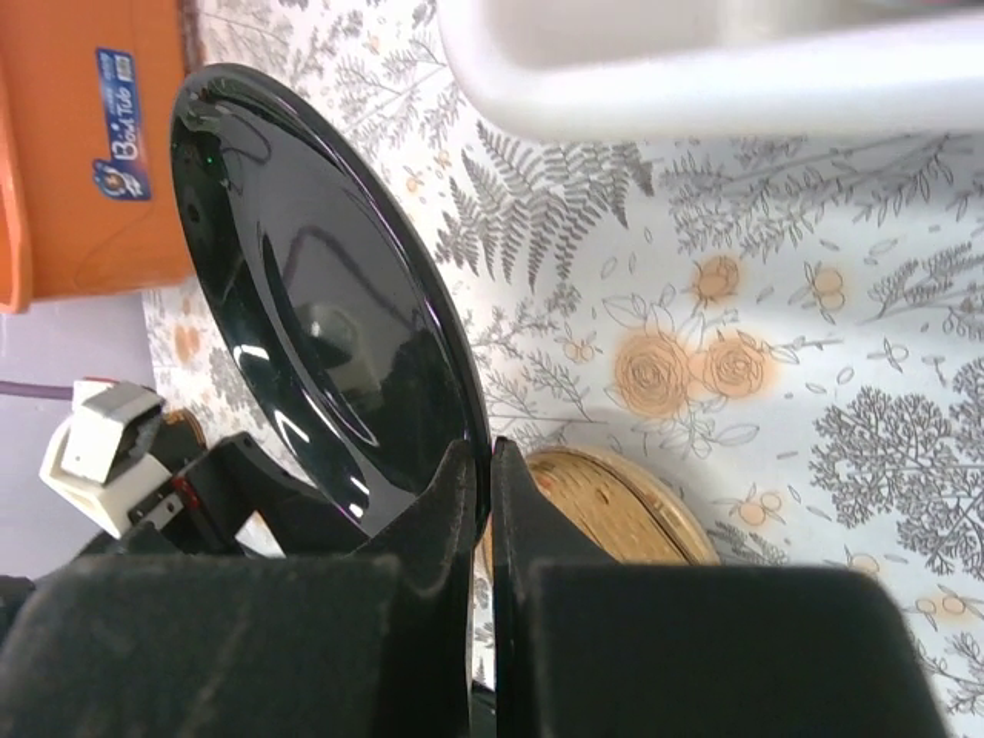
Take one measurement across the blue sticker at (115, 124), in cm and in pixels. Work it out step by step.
Physical size ≈ 11.8 cm
Endpoints: (108, 50), (123, 199)
Apparent size = sqrt((123 - 108)^2 + (199 - 50)^2) = 150 px
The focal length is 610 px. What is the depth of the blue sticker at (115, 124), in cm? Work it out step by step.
Depth = focal length * physical size / apparent size = 610 * 11.8 / 150 = 48.0 cm
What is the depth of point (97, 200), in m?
0.497
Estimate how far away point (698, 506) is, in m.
0.289
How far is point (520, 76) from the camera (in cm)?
16.6
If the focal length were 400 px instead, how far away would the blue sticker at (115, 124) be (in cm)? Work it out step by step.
Depth = focal length * physical size / apparent size = 400 * 11.8 / 150 = 31.5 cm
